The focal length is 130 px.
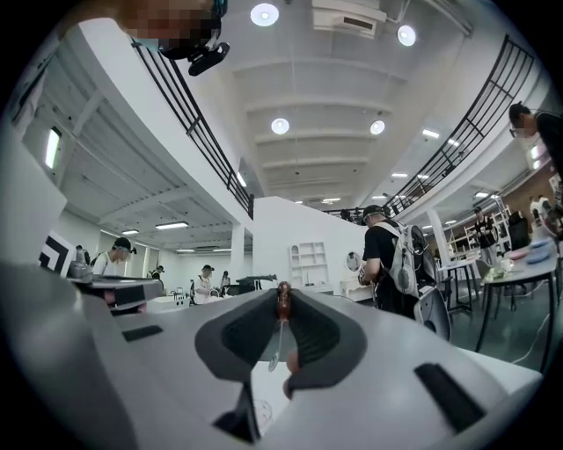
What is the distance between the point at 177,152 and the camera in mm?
1319

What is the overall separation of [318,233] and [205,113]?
4.515 meters

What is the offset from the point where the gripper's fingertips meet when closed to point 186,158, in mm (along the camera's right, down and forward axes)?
(-1367, -981, 1412)

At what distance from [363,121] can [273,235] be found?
6.224 m

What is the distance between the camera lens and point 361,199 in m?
8.514

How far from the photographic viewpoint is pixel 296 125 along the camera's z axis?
4.867 meters

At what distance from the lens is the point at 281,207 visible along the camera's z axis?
15.176ft

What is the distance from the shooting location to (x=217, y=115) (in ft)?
9.187

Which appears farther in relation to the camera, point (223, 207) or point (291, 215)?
point (291, 215)

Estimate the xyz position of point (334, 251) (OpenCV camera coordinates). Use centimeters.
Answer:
(156.6, 86.0, 390.7)

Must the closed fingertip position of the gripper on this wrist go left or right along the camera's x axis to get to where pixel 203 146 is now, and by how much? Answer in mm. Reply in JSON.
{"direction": "left", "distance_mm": 1604}

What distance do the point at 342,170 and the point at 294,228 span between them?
5.514m

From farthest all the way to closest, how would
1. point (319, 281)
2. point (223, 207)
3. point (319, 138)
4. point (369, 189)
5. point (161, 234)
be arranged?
point (369, 189)
point (319, 138)
point (161, 234)
point (319, 281)
point (223, 207)

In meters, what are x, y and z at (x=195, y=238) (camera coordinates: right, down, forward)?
(-3.918, 0.648, 5.237)

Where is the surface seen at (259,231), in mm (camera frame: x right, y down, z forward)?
(-809, 254, 4398)

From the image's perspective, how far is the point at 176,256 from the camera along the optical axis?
6295 mm

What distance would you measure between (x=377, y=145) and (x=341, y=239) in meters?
5.491

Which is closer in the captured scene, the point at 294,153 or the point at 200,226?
the point at 200,226

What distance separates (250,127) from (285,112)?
1583mm

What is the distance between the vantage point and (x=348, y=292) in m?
3.342

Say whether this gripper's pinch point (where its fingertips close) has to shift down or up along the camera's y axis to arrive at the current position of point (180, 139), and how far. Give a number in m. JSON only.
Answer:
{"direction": "up", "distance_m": 1.216}

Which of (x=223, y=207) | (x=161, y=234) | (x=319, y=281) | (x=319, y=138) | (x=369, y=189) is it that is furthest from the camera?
(x=369, y=189)

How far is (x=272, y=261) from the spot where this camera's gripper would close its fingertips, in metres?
4.022

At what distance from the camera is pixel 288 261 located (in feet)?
12.762

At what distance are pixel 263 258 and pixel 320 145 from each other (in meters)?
5.844

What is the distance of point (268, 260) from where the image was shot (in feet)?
13.086

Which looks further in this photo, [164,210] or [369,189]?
[369,189]
